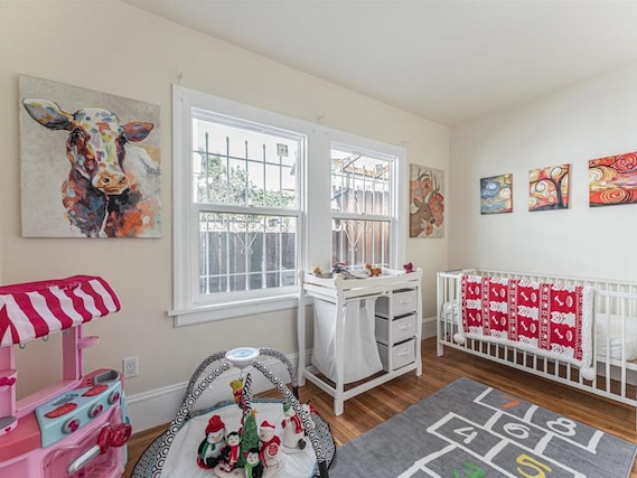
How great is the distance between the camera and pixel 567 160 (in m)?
2.51

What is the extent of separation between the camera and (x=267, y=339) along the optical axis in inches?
87.7

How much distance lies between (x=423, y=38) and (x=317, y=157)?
3.52 feet

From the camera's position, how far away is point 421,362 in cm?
259

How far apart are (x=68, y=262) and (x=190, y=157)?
87cm

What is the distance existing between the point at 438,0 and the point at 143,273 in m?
2.25

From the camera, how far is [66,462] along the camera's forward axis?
122 centimetres

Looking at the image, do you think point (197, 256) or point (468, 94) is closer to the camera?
point (197, 256)

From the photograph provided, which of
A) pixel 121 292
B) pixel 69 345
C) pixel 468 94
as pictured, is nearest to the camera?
pixel 69 345

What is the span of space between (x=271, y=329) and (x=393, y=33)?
2.18 meters

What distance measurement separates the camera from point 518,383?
2235 millimetres

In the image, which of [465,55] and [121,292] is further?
[465,55]

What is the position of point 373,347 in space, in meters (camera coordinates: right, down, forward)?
(0.41, 0.80, 2.20)

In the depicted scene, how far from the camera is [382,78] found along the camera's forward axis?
2.44 metres

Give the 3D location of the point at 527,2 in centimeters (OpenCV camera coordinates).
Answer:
(115, -130, 160)

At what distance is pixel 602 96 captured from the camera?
232 centimetres

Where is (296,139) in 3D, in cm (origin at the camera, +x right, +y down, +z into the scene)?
(-17, -79, 239)

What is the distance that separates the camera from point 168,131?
1850mm

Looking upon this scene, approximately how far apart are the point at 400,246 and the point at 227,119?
6.41 feet

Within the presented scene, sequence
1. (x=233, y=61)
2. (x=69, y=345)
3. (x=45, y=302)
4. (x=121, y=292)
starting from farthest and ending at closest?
1. (x=233, y=61)
2. (x=121, y=292)
3. (x=69, y=345)
4. (x=45, y=302)

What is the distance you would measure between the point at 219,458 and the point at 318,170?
6.38 feet

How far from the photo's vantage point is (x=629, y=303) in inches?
82.4

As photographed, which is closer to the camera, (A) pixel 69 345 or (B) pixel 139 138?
(A) pixel 69 345
